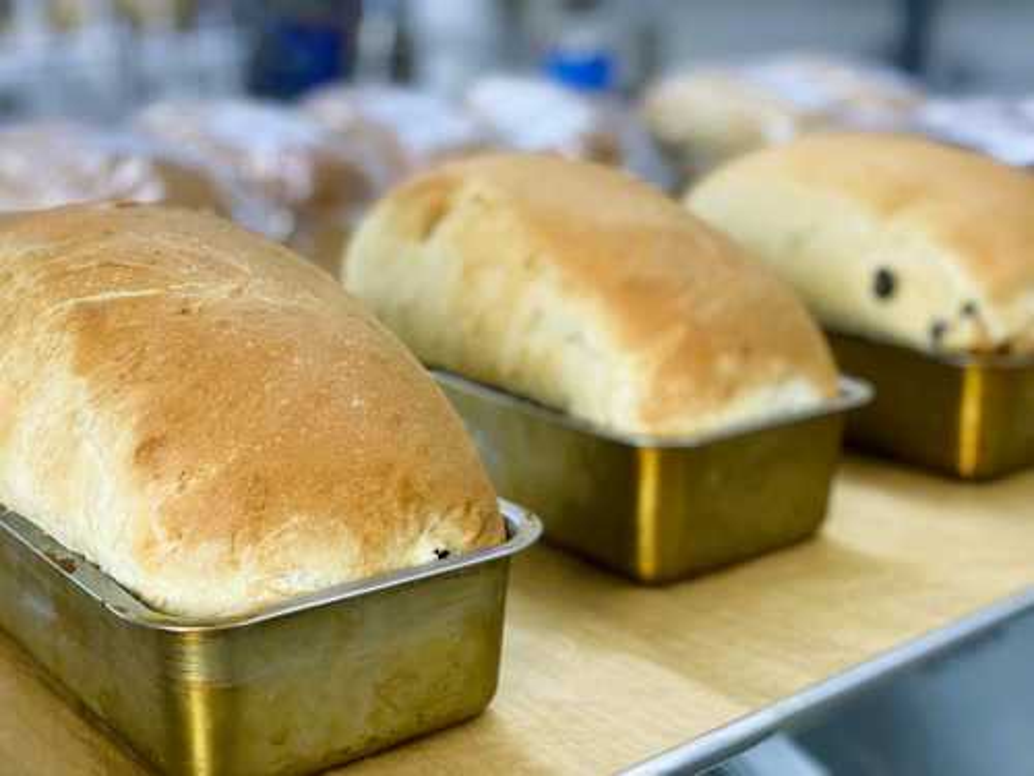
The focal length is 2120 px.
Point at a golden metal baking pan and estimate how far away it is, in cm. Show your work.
Position in the image: (658, 483)
Opposite edges: (484, 462), (828, 495)
Size in pixels = √((828 − 484)² + (495 − 462)²) = 346 px
Actual size ≈ 12.8 cm
Depth = focal length × actual size / size in pixels = 2120 × 12.8 / 346 = 78.4 cm
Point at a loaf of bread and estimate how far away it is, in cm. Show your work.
Position in the image: (586, 296)
Opposite edges: (362, 226), (834, 375)
Size in pixels = √((834 − 362)² + (375 − 226)²) = 495 px
Actual size ≈ 18.9 cm
Depth = focal length × actual size / size in pixels = 2120 × 18.9 / 495 = 80.9 cm
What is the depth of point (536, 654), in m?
0.729
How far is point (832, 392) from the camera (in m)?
0.814
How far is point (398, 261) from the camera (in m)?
0.882
